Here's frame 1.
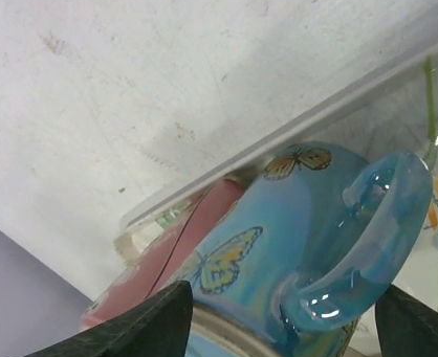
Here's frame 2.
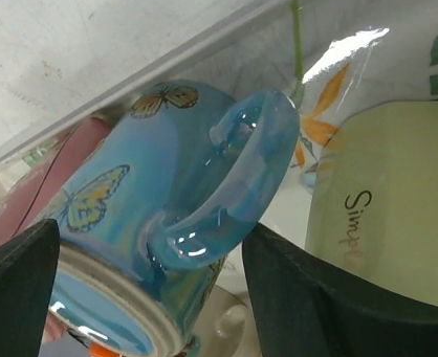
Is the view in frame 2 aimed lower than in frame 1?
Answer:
yes
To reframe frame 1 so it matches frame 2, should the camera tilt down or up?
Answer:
down
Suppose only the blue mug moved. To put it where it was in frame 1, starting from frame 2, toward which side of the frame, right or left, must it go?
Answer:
right
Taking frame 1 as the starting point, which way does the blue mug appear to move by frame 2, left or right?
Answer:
left
